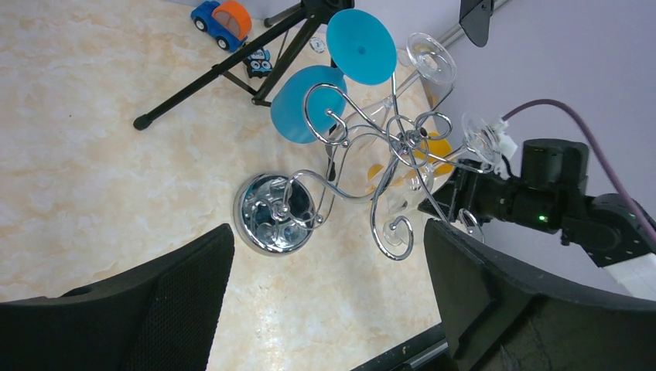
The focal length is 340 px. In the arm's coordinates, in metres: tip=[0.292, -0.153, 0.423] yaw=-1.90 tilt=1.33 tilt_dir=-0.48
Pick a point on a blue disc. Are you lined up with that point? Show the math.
Blue disc: pixel (358, 39)
Spot straight below the gripper: (179, 297)
Error right in the image ≈ 0.063 m
Error up in the image ≈ 0.206 m
Image right, in the arm's axes = (cos(yaw), sin(yaw)) = (cos(-1.90), sin(-1.90)) = (-0.323, -0.946)
Image up, in the arm's axes = (-sin(yaw), cos(yaw)) = (0.946, -0.323)
Move = error right * image right + error up * image up = 0.063 * (-0.323, -0.946) + 0.206 * (0.946, -0.323) = (0.175, -0.126) m
Target = tip + move = (0.292, -0.153) + (0.175, -0.126) = (0.467, -0.279) m
Distance to move = sqrt(0.175^2 + (-0.126)^2) = 0.216 m
Lined up (within 0.02 m)? 0.216 >= 0.02, so no
